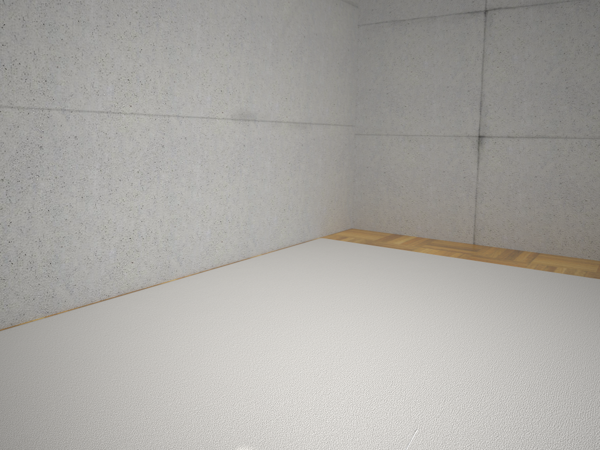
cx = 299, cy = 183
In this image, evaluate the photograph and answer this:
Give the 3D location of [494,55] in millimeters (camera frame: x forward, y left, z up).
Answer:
(5028, -1885, 1244)

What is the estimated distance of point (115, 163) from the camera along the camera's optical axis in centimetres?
330

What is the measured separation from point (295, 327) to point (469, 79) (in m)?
3.41

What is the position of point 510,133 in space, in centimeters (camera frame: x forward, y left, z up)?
(499, -203, 48)

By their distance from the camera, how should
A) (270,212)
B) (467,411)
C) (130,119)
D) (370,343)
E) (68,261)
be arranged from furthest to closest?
1. (270,212)
2. (130,119)
3. (68,261)
4. (370,343)
5. (467,411)

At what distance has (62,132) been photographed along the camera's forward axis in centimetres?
299

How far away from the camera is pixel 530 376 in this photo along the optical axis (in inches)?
92.4

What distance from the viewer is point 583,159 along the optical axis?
466 centimetres

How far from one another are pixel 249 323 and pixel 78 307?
3.55 feet

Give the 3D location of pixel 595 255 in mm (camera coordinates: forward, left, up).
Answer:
(4655, -2657, -644)

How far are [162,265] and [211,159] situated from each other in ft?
2.93

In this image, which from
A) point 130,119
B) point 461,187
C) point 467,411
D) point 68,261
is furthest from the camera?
point 461,187

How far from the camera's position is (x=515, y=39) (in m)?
4.91

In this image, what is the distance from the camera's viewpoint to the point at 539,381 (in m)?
2.30

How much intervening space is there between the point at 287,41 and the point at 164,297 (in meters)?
2.59

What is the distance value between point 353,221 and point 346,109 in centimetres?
130

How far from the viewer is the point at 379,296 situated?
11.4ft

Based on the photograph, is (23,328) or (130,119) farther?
(130,119)

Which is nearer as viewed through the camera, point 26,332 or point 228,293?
point 26,332

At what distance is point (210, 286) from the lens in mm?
3624

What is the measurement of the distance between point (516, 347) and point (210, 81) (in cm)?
275

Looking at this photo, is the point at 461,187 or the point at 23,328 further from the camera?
the point at 461,187

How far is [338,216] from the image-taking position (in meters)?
5.75
